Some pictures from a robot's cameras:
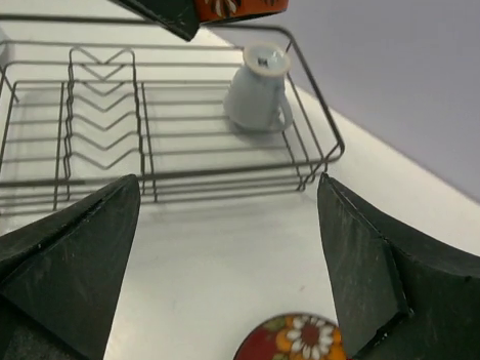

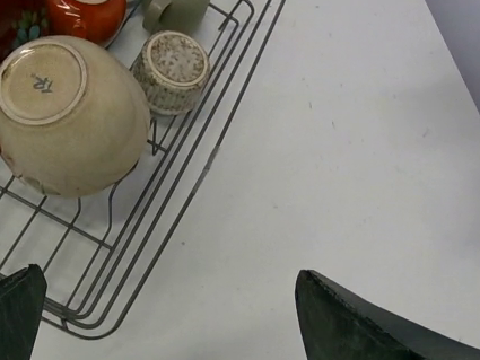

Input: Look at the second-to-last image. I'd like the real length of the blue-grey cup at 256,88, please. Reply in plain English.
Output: In real life, the blue-grey cup at 256,88 is about 0.122 m long.
